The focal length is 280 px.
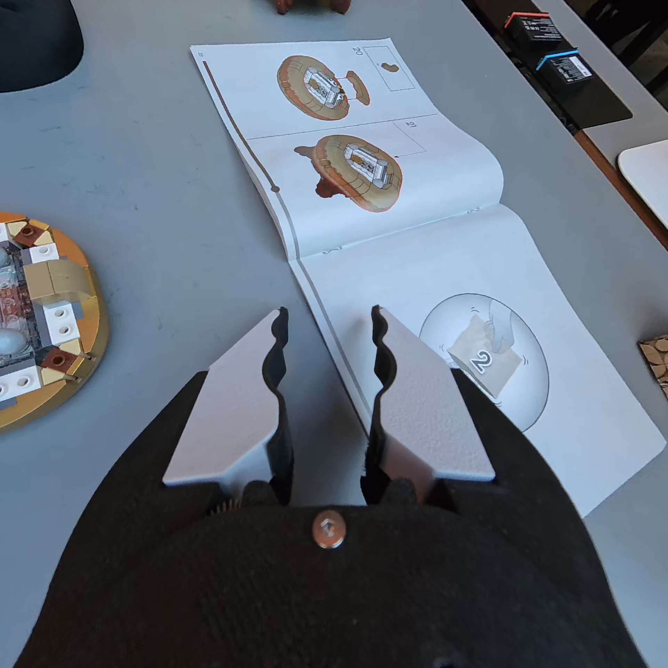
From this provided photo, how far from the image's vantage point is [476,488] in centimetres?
6.0

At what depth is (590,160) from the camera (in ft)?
0.863

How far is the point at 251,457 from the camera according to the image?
6.6 cm

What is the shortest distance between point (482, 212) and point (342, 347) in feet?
0.512

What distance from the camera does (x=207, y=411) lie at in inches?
3.08

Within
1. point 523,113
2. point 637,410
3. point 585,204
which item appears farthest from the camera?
point 523,113

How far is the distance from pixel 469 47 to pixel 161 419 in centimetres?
42.0

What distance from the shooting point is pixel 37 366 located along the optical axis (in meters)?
0.112

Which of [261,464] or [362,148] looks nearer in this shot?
[261,464]

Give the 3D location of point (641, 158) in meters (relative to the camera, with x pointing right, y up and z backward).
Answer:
(0.301, 0.172, -0.275)

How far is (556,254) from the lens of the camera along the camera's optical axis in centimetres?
21.4

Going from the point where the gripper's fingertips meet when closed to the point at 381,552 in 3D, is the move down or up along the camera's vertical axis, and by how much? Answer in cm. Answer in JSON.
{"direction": "down", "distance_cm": 5.0}

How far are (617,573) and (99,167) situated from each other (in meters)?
0.361

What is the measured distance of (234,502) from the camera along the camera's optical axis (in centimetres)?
6.6

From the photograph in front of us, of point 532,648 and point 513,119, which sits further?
point 513,119

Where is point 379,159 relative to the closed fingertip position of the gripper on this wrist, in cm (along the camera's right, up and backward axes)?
(3.3, 10.7, -3.9)

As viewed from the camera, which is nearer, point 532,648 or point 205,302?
point 532,648

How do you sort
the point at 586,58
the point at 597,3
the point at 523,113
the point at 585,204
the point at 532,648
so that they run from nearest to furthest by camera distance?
the point at 532,648 < the point at 585,204 < the point at 523,113 < the point at 586,58 < the point at 597,3

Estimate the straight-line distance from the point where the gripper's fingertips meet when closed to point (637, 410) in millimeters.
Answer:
210

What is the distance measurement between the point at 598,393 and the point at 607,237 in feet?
0.464

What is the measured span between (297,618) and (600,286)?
28.0cm

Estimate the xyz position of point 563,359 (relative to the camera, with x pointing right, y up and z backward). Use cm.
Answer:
(15.1, -1.7, -18.4)

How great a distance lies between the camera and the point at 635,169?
0.266 metres

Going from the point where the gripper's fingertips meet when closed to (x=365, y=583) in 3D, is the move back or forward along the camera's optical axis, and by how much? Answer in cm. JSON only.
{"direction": "back", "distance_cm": 10.9}

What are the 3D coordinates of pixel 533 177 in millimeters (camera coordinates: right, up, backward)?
(170, 133, -238)

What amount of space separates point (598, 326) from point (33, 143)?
375 mm

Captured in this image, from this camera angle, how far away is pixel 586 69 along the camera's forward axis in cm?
29.5
